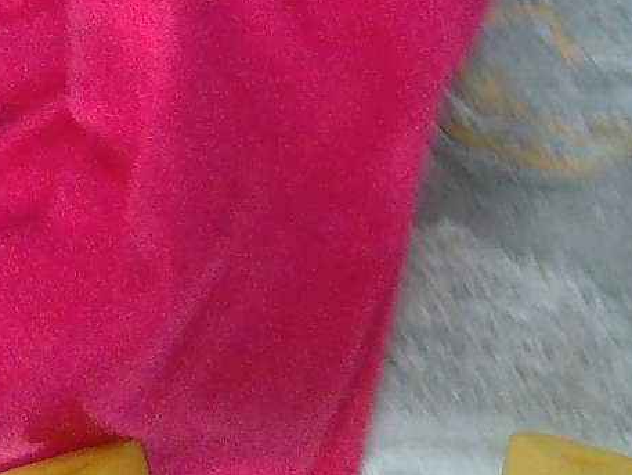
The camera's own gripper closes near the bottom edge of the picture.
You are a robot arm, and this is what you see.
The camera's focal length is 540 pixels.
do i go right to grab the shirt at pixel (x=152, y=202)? no
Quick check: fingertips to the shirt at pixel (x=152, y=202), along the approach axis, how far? I'd say 0.8 in.
